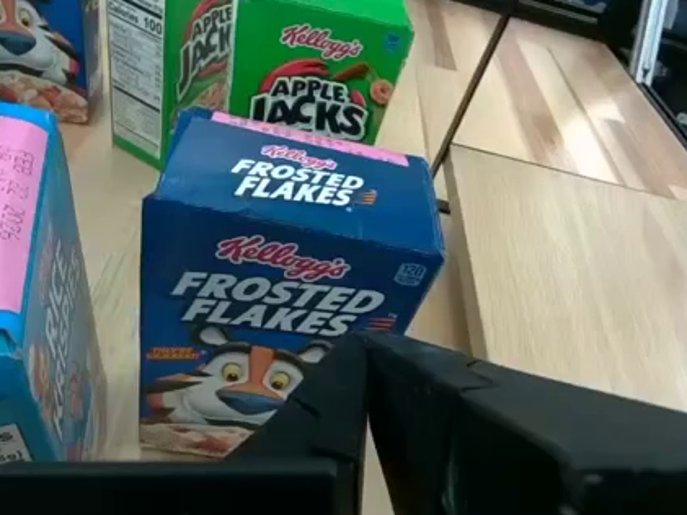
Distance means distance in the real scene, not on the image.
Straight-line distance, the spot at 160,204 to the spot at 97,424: 10cm.
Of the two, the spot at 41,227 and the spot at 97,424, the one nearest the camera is the spot at 41,227.
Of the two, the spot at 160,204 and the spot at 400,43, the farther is the spot at 400,43.
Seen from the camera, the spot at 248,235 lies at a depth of 13cm.
